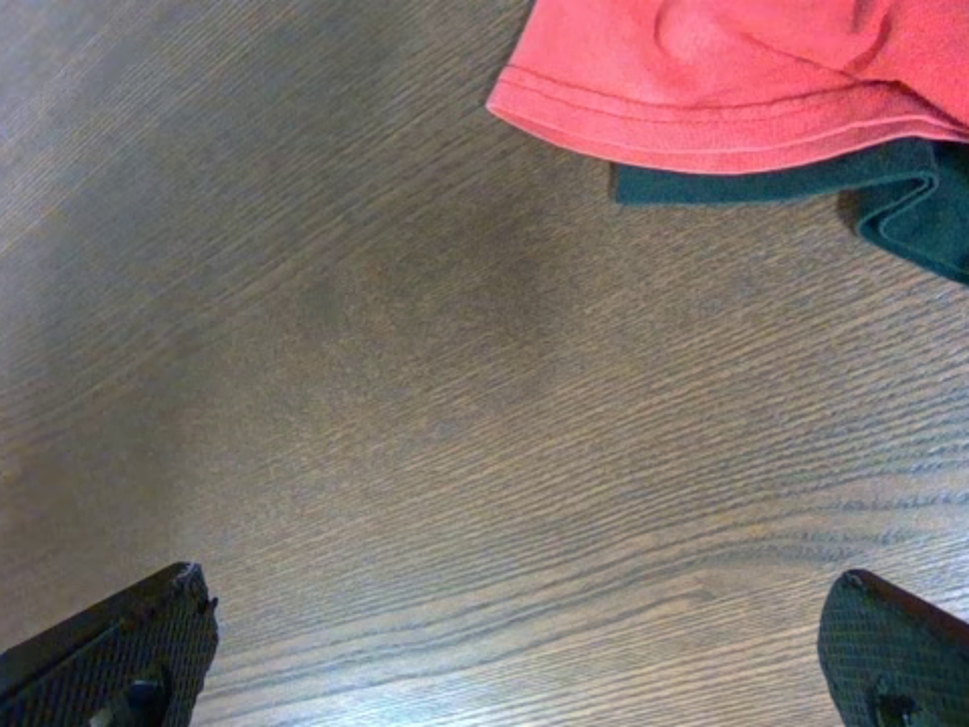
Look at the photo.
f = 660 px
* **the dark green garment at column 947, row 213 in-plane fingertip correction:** Right: 12.3cm, up: 3.2cm
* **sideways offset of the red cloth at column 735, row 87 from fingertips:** Right: 6.8cm
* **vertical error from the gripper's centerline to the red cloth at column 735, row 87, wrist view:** Up: 6.4cm
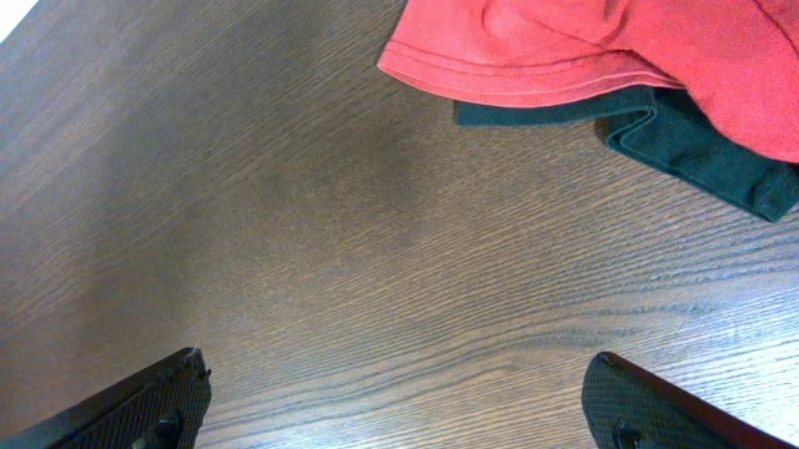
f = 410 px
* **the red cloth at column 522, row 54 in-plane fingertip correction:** Right: 6.4cm, up: 6.4cm
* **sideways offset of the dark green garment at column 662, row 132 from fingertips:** Right: 12.3cm
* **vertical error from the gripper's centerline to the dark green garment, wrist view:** Up: 3.2cm
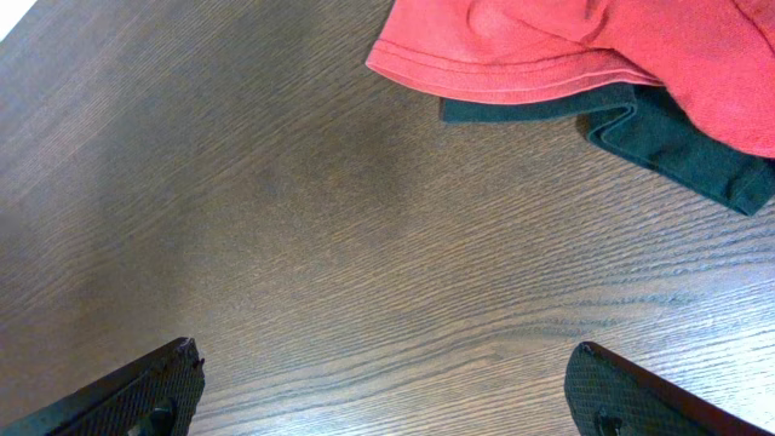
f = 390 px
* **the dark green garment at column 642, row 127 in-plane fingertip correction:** Right: 12.3cm, up: 3.2cm
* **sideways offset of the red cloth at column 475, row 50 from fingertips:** Right: 4.9cm
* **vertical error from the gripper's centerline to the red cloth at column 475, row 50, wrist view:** Up: 6.5cm
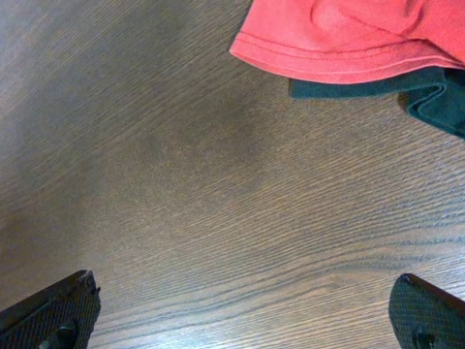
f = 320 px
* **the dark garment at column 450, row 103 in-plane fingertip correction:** Right: 12.3cm, up: 3.2cm
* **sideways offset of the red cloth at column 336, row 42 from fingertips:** Right: 6.1cm
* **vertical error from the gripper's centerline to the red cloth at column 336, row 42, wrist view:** Up: 6.4cm
